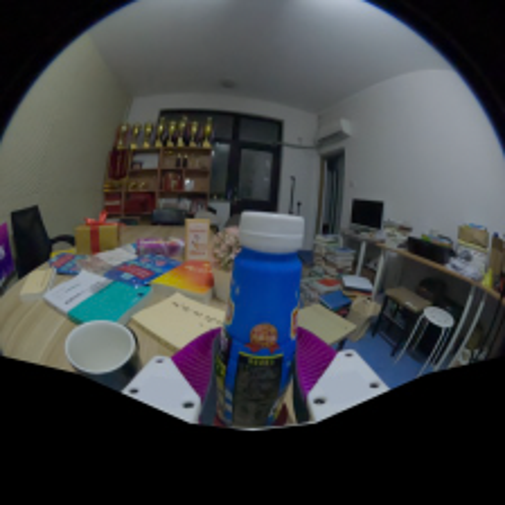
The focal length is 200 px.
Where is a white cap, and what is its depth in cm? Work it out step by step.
Pixel: (271, 231)
Edge pixels: (240, 233), (303, 233)
Size in pixels = 303 − 240 = 63 px
Physical size ≈ 3.2 cm
Distance from the camera = focal length × physical size / size in pixels = 200 × 3.2 / 63 = 10.2 cm
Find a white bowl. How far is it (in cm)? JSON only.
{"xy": [100, 348], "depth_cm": 12.9}
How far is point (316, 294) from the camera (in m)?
1.836
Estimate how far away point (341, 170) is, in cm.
320.3
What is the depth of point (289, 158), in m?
3.506
